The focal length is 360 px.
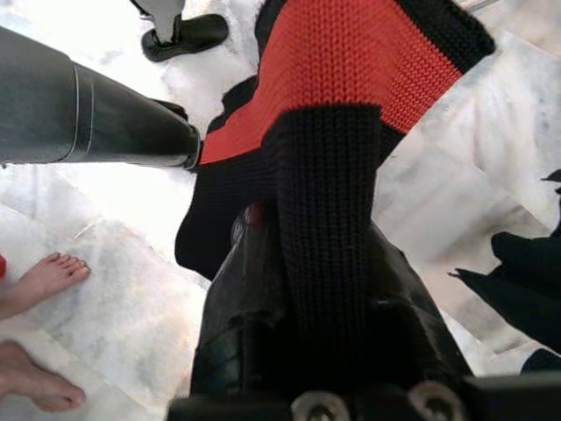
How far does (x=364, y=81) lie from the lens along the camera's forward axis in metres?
0.06

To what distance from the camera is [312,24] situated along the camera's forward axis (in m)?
0.06

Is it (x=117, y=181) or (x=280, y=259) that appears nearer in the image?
(x=280, y=259)

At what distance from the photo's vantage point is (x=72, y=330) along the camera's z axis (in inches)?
32.39

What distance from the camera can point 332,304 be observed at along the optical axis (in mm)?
59

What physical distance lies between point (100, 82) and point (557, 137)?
0.94m

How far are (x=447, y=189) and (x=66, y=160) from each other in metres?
0.78

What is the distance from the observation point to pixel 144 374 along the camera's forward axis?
2.723 feet

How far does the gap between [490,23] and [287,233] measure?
968 mm

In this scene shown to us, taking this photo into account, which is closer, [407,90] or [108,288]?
[407,90]

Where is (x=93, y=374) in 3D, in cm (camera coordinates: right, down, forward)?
(-44.0, 39.9, 83.3)

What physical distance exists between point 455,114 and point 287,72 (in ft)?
2.83

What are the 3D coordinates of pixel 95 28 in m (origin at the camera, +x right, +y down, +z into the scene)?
(-0.416, -0.400, 0.799)

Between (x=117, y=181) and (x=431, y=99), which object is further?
(x=117, y=181)

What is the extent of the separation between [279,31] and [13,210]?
96.9cm

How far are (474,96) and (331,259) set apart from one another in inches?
35.47

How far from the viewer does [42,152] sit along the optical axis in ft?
0.82

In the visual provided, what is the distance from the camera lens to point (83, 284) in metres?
0.82

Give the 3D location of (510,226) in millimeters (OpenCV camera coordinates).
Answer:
(542, 49, 831)

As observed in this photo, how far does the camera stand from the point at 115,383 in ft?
2.74

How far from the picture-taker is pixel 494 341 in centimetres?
86.8
